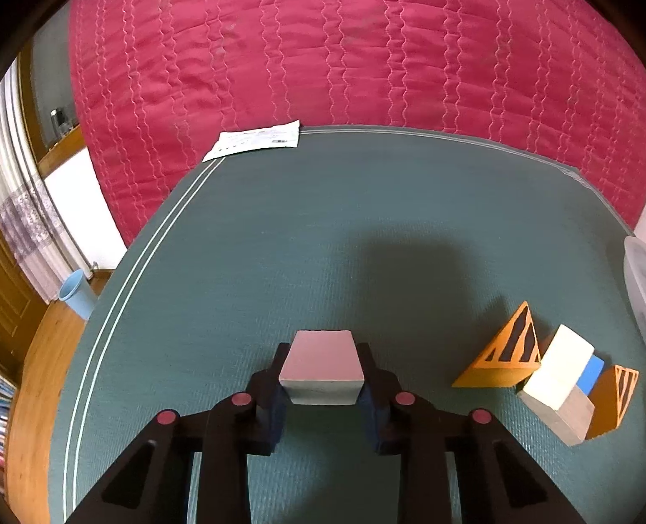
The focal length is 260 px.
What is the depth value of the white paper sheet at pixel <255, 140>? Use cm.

35.8 cm

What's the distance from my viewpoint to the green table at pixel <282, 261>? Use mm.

179 mm

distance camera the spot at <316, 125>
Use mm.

408 mm

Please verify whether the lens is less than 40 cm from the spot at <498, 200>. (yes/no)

Yes

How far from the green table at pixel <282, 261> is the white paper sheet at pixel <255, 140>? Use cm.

27.0 cm

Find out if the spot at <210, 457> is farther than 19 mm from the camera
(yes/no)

Yes

